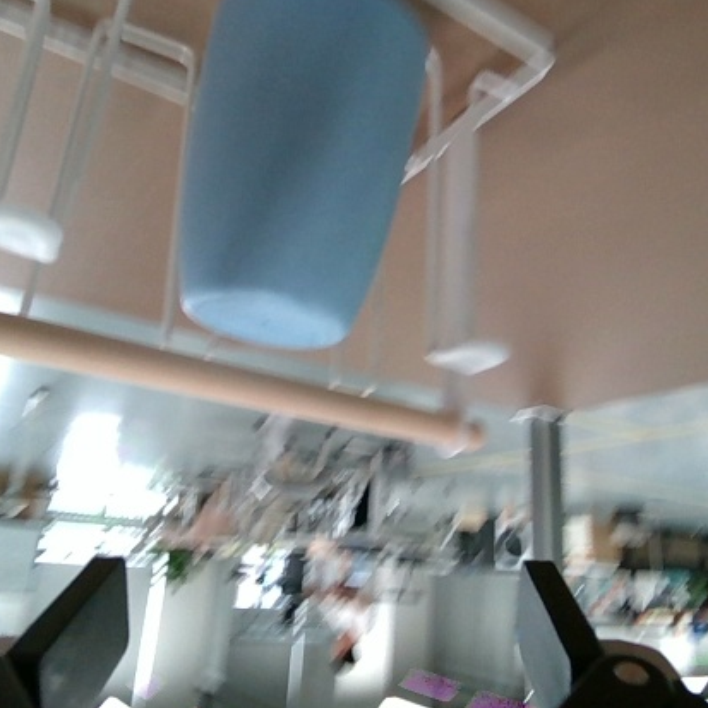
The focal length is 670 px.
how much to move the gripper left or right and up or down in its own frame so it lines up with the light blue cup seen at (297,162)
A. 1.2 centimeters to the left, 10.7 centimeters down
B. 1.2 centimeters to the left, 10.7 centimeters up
B
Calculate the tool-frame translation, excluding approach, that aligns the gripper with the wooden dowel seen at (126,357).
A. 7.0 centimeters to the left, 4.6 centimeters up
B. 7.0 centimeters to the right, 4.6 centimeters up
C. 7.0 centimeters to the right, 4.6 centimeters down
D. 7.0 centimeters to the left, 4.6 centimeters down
A
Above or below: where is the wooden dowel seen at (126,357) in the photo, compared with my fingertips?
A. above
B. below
A
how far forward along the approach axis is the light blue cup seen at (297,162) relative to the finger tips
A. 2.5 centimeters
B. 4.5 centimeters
B
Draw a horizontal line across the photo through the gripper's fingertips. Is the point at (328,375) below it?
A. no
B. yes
A
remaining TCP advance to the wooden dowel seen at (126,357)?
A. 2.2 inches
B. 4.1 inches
A
